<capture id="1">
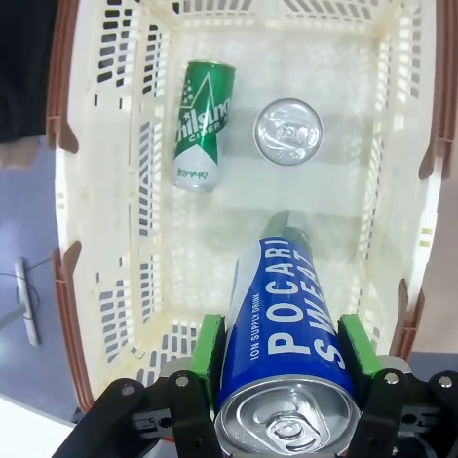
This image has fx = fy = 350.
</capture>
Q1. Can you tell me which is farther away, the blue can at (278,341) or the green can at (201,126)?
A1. the green can

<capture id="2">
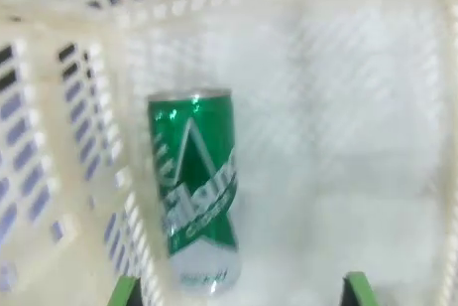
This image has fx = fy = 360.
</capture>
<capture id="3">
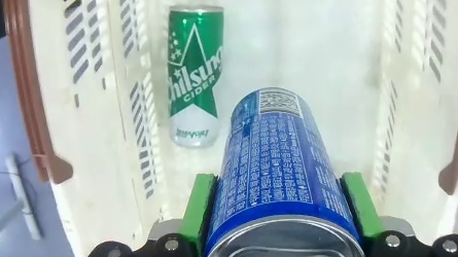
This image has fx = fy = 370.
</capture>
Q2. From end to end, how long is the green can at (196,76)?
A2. 13.1 cm

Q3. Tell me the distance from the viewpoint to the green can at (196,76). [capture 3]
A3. 33.2 cm

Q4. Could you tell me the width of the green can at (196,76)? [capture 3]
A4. 4.6 cm

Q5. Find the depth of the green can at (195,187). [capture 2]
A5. 20.4 cm

